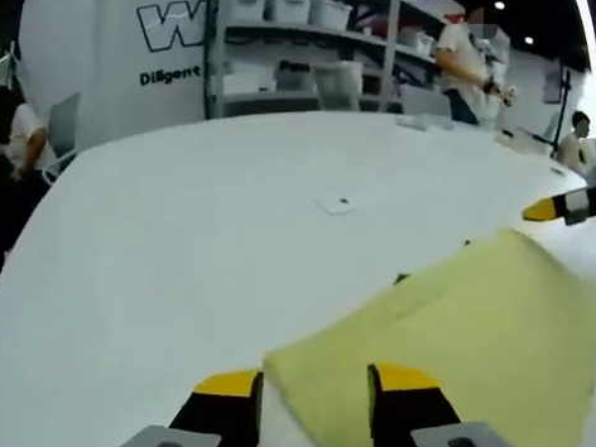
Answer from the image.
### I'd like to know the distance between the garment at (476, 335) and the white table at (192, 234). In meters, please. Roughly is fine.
0.28 m

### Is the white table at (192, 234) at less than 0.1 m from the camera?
no

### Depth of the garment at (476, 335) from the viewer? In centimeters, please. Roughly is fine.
16 cm

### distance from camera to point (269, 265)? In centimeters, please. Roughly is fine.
23 cm

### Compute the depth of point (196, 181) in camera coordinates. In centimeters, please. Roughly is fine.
38 cm

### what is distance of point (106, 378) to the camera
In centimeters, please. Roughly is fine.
13 cm

